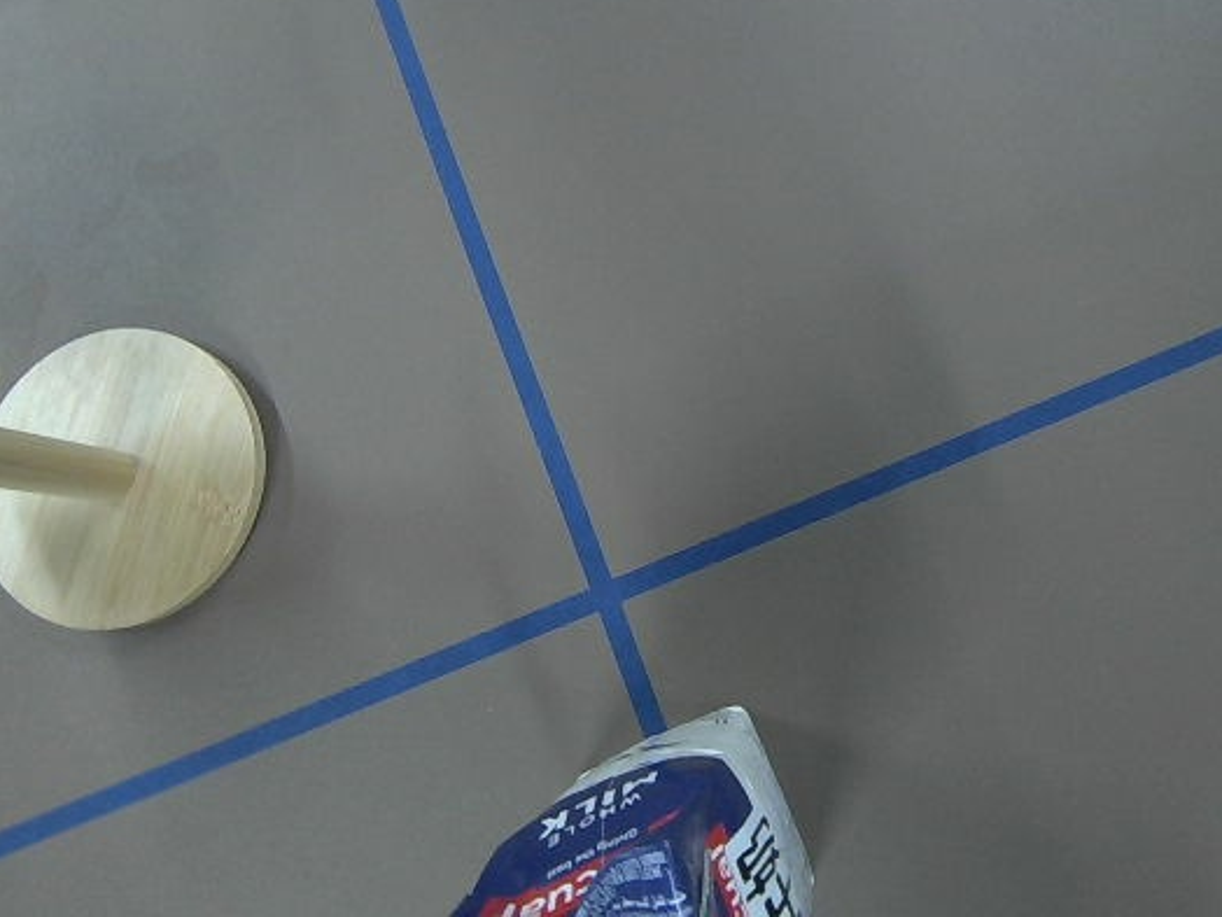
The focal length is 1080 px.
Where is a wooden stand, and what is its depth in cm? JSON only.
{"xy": [115, 472], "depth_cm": 44.5}
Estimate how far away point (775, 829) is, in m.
0.339
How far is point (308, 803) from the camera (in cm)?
44.0
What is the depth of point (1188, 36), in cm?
47.2
